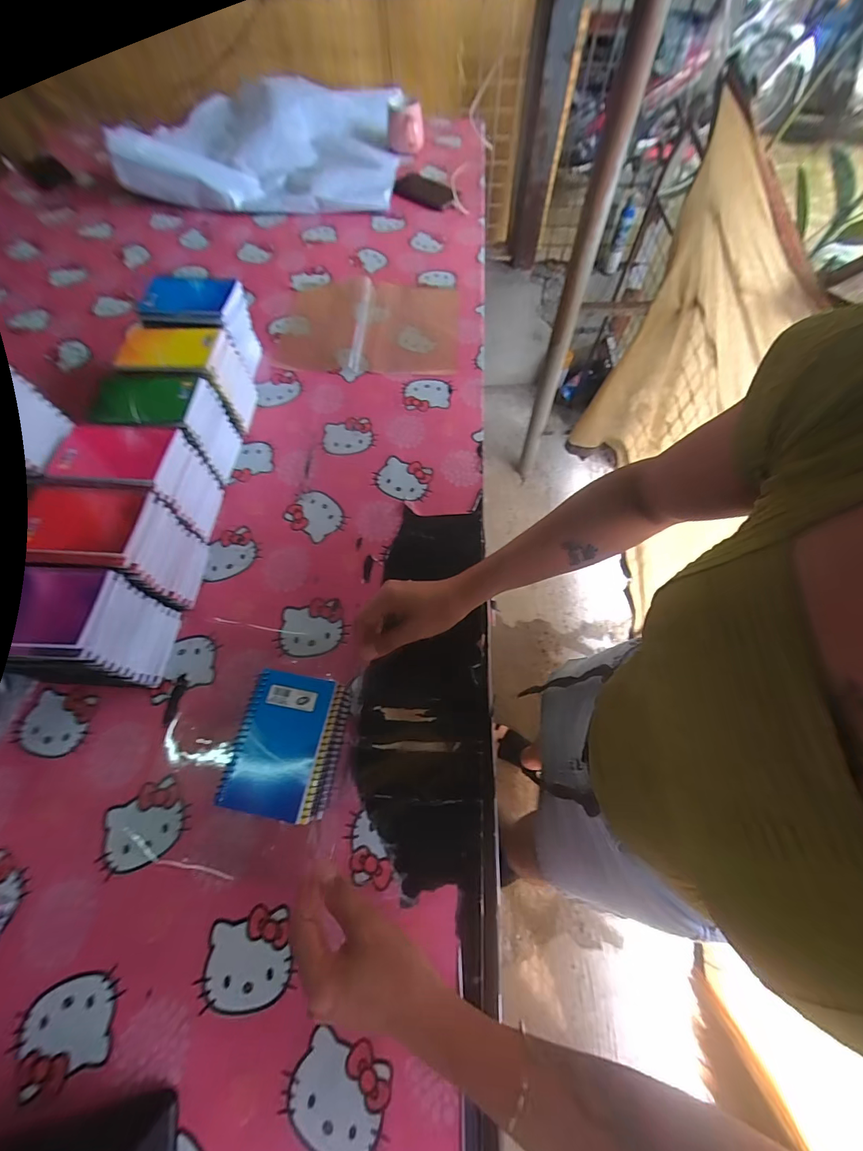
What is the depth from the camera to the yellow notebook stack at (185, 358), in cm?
62.8
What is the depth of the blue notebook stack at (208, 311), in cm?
66.7
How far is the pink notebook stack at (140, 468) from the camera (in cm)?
54.0
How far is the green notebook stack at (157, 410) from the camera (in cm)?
58.1
